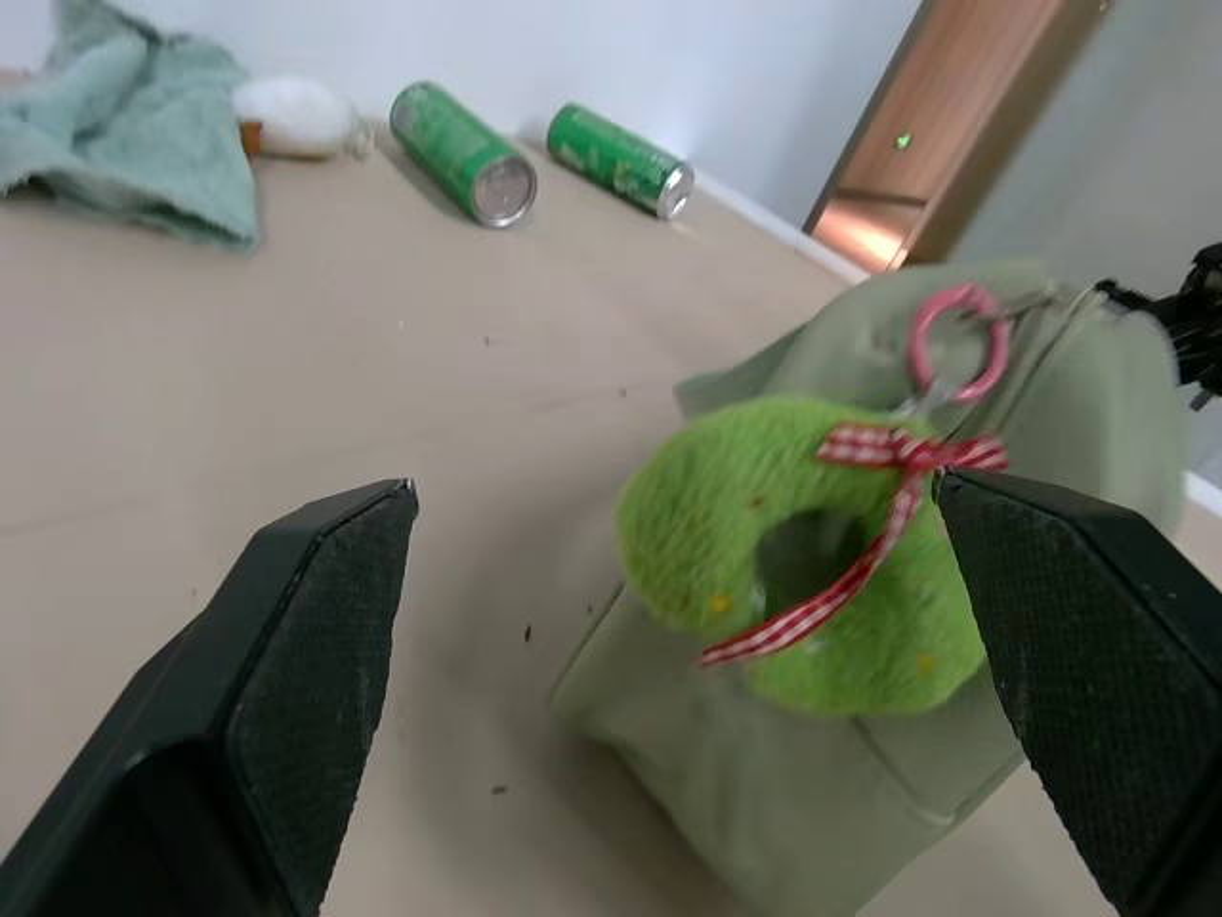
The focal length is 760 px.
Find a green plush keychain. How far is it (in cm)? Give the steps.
Location: (783, 535)
Edges: (789, 707), (819, 401)
Size in the image = sqrt((819 - 789)^2 + (707 - 401)^2) = 307 px
Actual size: about 5.8 cm
Depth = focal length * actual size / size in the image = 760 * 5.8 / 307 = 14.4 cm
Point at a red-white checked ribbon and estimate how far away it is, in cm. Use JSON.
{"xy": [871, 447], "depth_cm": 13.0}
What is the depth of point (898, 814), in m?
0.161
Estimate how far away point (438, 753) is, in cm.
19.7
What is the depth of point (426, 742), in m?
0.198
